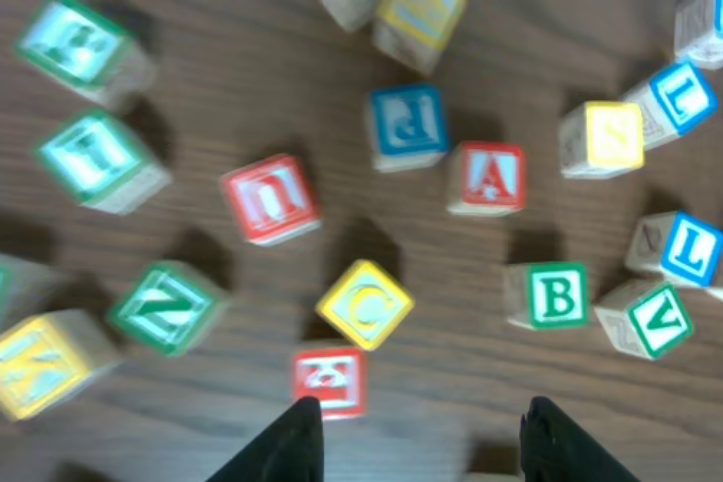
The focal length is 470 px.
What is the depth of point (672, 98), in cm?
23.3
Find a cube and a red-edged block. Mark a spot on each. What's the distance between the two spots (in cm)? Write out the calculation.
Cube: at (105, 167), depth ≈ 18.4 cm
Red-edged block: at (267, 192), depth ≈ 19.6 cm
Difference in the image plane ≈ 6.2 cm
Depth difference = 19.6 - 18.4 = 1.2 cm
Total distance = √(difference in the image plane² + depth difference²) = √(6.2² + 1.2²) = 6.3 cm
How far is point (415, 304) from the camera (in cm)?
23.7
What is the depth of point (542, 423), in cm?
8.2
